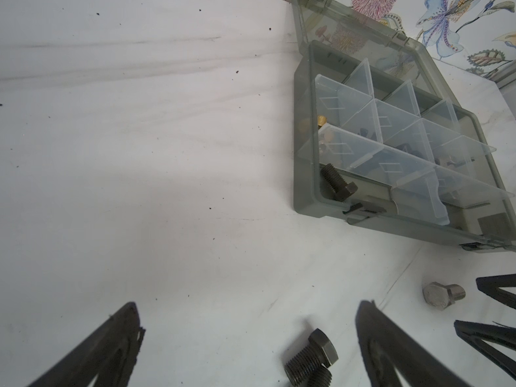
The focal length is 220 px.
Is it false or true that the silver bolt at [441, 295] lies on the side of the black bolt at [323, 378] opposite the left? true
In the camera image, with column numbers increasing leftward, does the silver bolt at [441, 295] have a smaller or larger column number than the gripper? smaller
